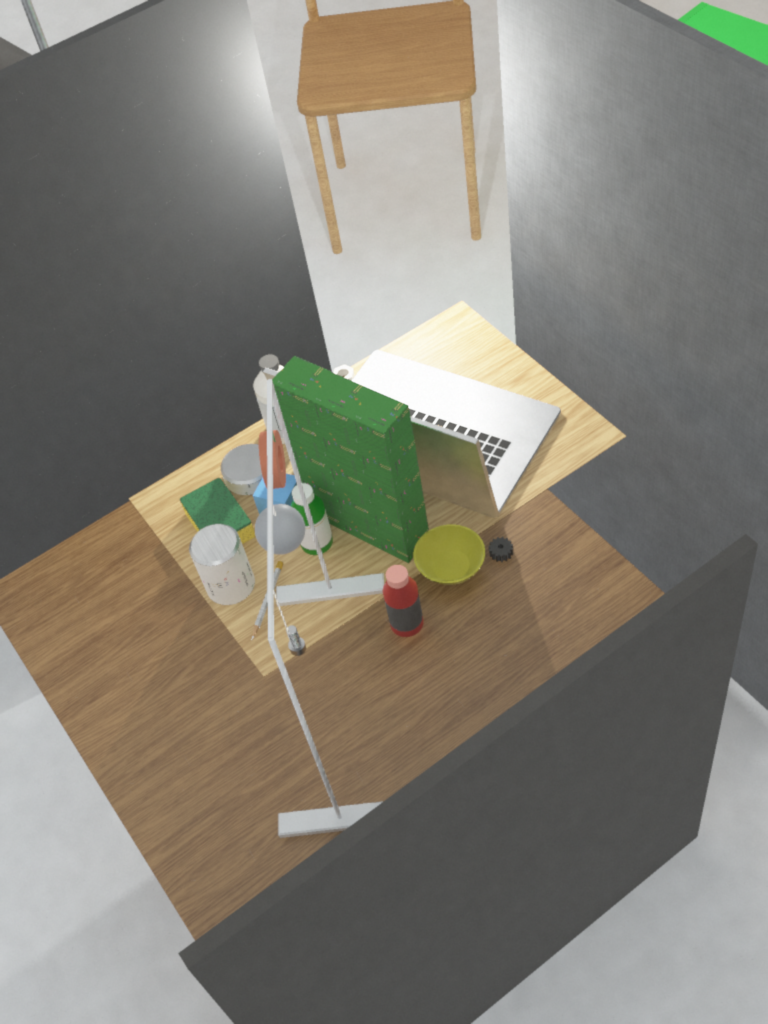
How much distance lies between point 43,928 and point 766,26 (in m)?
2.195

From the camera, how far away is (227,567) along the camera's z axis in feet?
5.522

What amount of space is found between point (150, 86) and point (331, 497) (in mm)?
675

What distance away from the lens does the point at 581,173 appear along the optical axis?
180.3cm

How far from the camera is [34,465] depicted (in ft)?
6.863

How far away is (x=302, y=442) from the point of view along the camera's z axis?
1.682 metres

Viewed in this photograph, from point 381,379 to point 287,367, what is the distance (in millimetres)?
381

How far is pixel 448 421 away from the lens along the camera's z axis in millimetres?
1907

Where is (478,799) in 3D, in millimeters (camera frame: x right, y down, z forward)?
(111, 337, 1384)

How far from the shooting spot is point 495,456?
1.850 m

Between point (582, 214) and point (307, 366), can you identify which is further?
point (582, 214)

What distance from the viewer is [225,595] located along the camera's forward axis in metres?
1.731

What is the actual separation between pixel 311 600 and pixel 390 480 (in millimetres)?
243

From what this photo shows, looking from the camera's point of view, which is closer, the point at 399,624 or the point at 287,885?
the point at 287,885

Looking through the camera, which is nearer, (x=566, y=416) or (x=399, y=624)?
(x=399, y=624)

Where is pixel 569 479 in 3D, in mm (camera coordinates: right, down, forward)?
(380, -67, 2425)

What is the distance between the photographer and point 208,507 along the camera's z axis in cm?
182.5

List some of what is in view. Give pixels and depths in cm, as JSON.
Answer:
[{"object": "bowl", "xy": [449, 554], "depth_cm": 175.6}]
